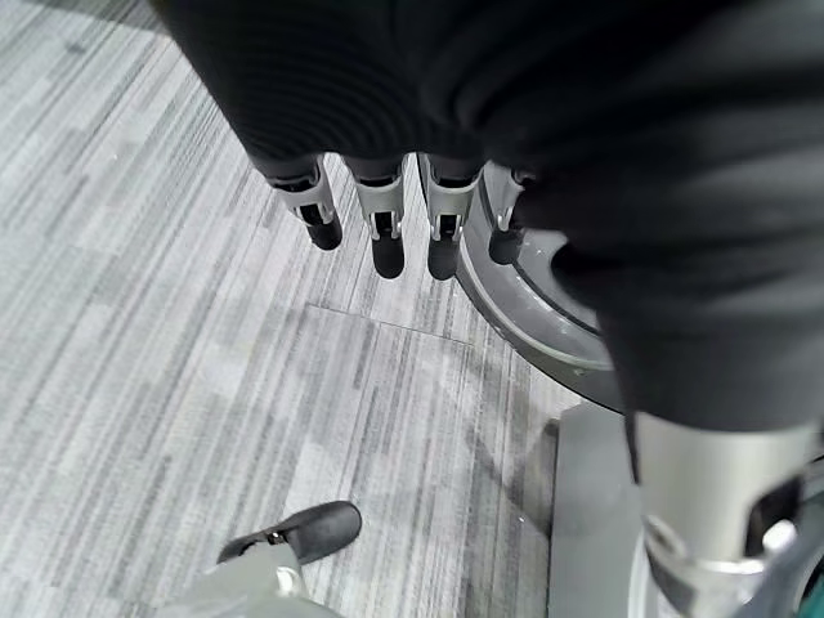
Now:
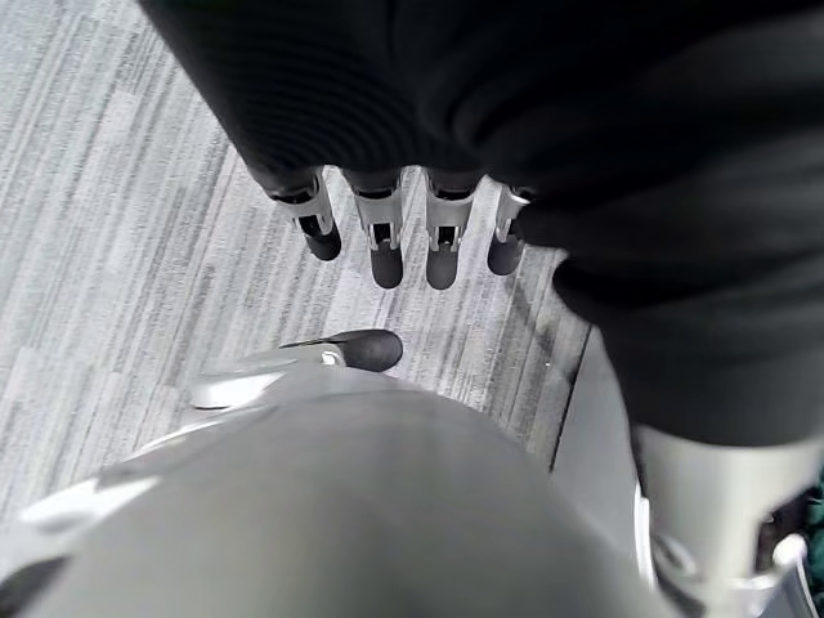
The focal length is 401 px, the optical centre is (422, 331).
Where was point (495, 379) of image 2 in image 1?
[469, 543]
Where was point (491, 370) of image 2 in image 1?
[463, 533]
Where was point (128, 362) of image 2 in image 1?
[68, 573]
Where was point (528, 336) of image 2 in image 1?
[496, 490]
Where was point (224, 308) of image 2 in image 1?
[178, 499]
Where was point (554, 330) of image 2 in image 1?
[520, 481]
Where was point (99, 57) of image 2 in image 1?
[80, 274]
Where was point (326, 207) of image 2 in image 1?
moved
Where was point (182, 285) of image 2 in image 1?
[135, 479]
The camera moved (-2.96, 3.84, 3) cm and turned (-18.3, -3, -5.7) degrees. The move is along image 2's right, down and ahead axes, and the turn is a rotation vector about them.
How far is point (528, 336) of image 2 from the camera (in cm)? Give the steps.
In image 1: (496, 490)
Lens distortion: small
Corrected for the turn = (496, 490) rotated by (18.3, 3, 5.7) degrees = (503, 362)
Parallax in y = 362 - 336 = 26 px
Pixels from centre = 362 - 331 = 31 px
Depth = (focal length * move down - pixels from centre * move ahead) / parallax = (401 * 3.84 - 31 * 3) / 26 = (1539.84 - 93) / 26 = 1446.84 / 26 = 55.6 cm
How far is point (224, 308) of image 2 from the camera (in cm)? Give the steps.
In image 1: (178, 499)
Lens distortion: small
Corrected for the turn = (178, 499) rotated by (18.3, 3, 5.7) degrees = (213, 338)
Parallax in y = 338 - 308 = 30 px
Pixels from centre = 338 - 331 = 7 px
Depth = (focal length * move down - pixels from centre * move ahead) / parallax = (401 * 3.84 - 7 * 3) / 30 = (1539.84 - 21) / 30 = 1518.84 / 30 = 50.6 cm
